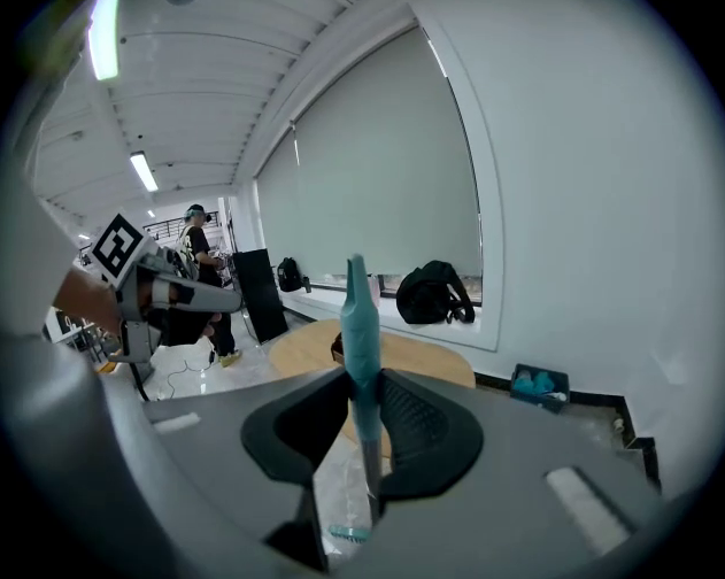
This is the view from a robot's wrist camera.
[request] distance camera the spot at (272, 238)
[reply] 9.1 feet
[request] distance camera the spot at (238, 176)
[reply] 9.3 feet
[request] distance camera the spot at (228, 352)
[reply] 4.9 feet
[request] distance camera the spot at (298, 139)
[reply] 5.2 feet
